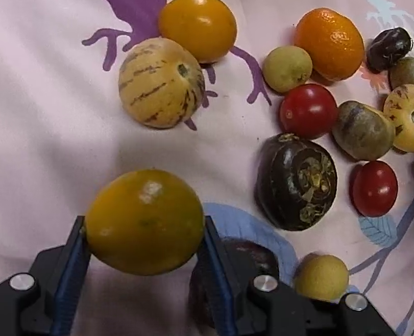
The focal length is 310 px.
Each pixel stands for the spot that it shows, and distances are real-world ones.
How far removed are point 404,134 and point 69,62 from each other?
0.212m

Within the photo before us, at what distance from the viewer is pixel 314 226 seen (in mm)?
168

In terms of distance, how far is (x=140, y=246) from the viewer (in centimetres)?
9.4

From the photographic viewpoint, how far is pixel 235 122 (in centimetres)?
16.9

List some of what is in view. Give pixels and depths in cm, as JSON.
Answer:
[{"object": "yellow-orange fruit", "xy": [145, 220], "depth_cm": 9.4}]

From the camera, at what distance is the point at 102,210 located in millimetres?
96

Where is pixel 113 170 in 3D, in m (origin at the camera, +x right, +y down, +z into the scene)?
(-0.045, 0.002, 0.145)

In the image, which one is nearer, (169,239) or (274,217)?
(169,239)

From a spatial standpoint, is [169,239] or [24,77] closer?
[169,239]

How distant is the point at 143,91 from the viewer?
12.7 cm

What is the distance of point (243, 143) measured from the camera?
0.549 ft

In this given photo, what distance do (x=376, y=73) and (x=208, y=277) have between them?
206 mm

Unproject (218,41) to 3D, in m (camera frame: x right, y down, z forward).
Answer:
(0.008, -0.063, 0.150)

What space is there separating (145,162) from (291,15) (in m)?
0.149

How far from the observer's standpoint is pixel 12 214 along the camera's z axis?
0.414 ft

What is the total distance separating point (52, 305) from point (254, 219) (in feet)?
0.367

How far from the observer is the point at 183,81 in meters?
0.133

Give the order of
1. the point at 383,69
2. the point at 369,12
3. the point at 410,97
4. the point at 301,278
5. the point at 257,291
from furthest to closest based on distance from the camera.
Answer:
1. the point at 369,12
2. the point at 383,69
3. the point at 410,97
4. the point at 301,278
5. the point at 257,291
